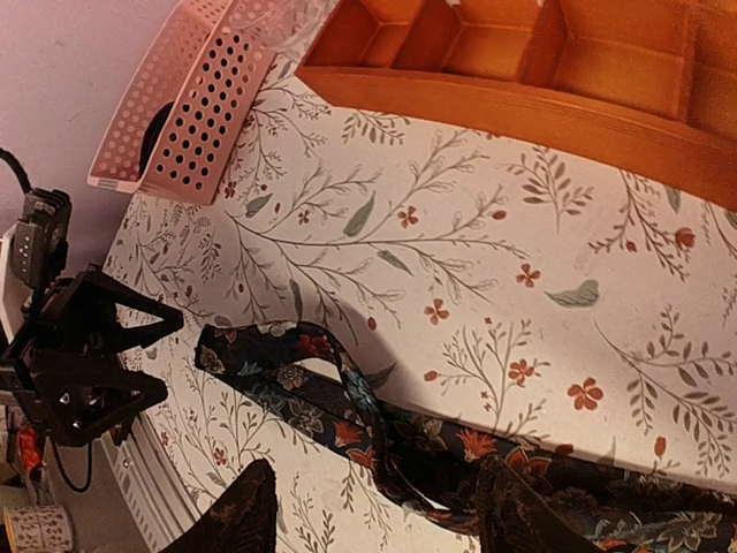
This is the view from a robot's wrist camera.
- How far away from the viewer does the spot at (131, 271) sit (centimeters)?
- 44 cm.
- How far away from the viewer does the spot at (116, 524) sit (centimeters)?
- 36 cm.
- How far away from the viewer does the spot at (617, 62) sit (centimeters)?
- 18 cm.
- How far away from the viewer does the spot at (278, 88) sit (centimeters)?
- 35 cm.
